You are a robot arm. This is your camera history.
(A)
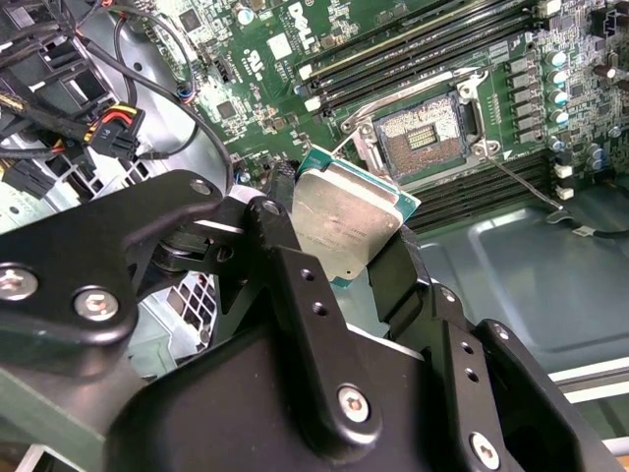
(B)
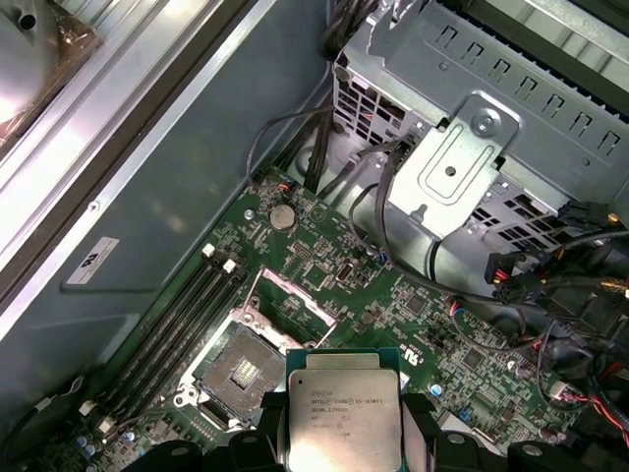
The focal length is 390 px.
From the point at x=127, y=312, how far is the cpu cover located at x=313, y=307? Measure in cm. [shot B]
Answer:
13.7
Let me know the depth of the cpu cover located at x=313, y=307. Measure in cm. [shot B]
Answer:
30.1
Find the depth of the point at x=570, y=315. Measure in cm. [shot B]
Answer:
22.4
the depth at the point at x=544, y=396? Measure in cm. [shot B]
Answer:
28.7
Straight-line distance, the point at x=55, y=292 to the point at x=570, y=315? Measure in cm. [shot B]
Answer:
27.9
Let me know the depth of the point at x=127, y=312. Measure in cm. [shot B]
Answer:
28.3
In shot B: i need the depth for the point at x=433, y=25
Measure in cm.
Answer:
23.8
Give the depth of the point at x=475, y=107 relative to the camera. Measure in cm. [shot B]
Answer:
23.1
